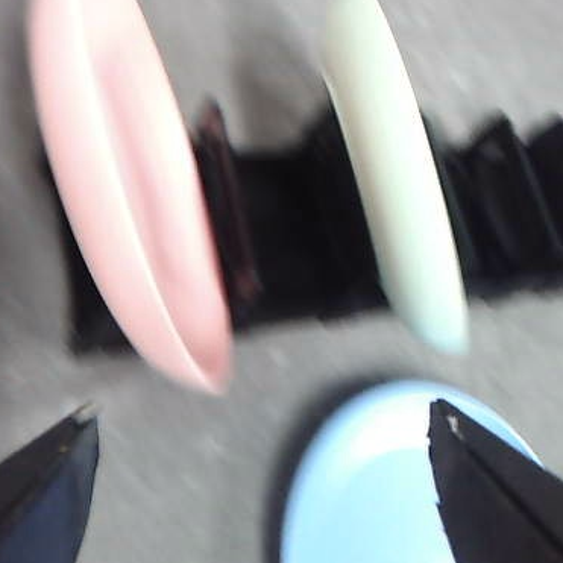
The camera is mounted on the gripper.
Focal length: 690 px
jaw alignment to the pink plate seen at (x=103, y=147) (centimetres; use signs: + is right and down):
-5.3, -2.6
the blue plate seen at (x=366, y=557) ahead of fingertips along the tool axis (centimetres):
19.9
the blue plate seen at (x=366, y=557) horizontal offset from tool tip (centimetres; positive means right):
+5.6
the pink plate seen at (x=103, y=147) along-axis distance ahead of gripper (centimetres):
11.7
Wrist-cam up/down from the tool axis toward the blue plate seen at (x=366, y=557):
down
